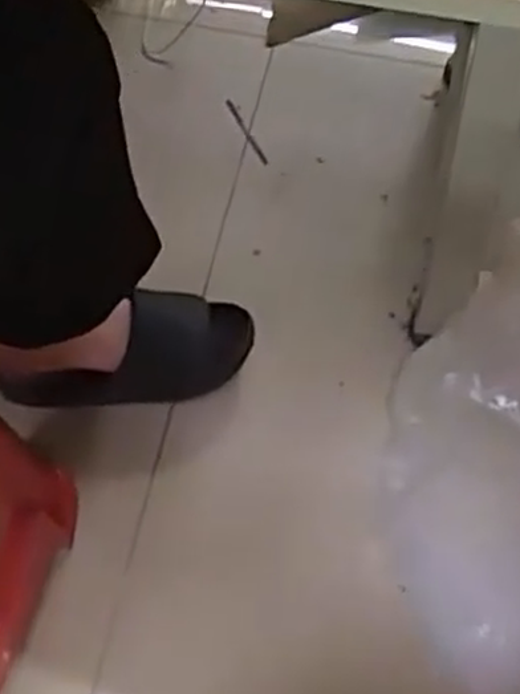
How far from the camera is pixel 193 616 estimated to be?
85.1 cm

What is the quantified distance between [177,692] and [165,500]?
0.493 ft

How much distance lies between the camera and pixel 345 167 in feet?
3.317

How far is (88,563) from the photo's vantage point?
0.861m

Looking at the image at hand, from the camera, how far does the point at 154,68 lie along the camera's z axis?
1.104 meters

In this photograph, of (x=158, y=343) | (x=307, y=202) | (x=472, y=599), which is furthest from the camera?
(x=307, y=202)

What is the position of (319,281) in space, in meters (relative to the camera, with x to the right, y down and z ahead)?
(0.060, -0.068, 0.968)

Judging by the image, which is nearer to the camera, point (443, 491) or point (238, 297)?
point (443, 491)

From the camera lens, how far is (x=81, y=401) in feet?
2.892

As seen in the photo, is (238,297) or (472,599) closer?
(472,599)

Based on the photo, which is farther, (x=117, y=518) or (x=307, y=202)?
(x=307, y=202)

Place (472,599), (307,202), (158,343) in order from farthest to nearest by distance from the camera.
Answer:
(307,202), (158,343), (472,599)

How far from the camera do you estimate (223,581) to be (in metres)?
0.858

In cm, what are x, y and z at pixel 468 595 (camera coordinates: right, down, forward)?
(16.1, 18.9, 80.3)

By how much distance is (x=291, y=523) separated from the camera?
870 mm

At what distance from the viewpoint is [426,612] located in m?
0.817

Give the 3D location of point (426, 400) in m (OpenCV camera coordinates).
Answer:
(0.136, 0.040, 0.810)

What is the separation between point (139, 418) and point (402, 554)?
255 millimetres

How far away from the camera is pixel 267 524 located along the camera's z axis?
2.858 feet

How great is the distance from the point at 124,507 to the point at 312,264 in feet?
0.996

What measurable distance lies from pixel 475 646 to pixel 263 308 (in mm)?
349

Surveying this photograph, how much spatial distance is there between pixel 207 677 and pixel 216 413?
21.8 cm

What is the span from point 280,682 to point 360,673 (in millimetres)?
64
